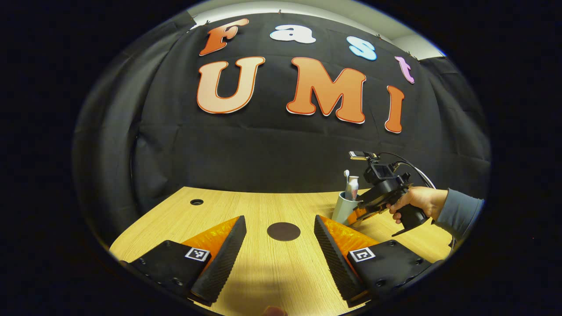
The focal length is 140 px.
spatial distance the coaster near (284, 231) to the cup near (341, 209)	19.5 cm.
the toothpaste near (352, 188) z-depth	38.1 cm.
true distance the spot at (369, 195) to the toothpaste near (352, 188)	10.0 cm.
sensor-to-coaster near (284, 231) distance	39.0 cm.
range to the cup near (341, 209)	38.5 cm.
